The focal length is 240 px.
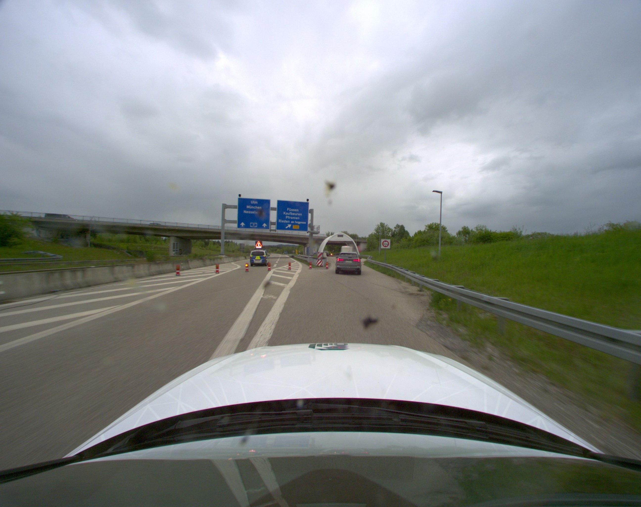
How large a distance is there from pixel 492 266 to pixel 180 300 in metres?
15.3

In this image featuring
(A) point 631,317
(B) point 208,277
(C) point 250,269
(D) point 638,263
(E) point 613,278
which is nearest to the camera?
(A) point 631,317

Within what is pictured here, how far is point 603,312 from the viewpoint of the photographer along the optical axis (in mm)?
5578

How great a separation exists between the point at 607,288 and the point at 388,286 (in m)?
7.03

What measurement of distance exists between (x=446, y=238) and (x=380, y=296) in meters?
35.0

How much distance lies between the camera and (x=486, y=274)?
1211cm

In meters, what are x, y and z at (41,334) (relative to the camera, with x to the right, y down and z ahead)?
(-5.40, 1.54, 4.58)

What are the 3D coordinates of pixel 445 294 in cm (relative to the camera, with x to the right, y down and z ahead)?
(340, 117, 678)

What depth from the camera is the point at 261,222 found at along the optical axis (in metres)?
39.6

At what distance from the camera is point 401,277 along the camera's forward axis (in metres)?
16.1

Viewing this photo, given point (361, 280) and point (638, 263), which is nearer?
point (638, 263)

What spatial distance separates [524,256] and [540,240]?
4.49 metres

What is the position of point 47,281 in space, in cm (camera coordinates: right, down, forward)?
(-1062, 113, 917)

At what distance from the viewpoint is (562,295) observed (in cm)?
700

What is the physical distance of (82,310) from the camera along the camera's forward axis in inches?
258

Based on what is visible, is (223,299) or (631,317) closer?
(631,317)

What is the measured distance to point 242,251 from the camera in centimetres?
5930

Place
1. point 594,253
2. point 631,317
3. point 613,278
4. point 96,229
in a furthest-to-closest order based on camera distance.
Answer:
1. point 96,229
2. point 594,253
3. point 613,278
4. point 631,317

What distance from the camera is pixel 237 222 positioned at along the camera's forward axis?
38880 millimetres

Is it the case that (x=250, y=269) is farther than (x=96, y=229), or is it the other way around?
(x=96, y=229)

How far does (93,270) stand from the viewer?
11.5 meters

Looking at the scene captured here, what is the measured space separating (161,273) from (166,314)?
1389cm

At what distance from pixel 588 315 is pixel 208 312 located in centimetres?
914
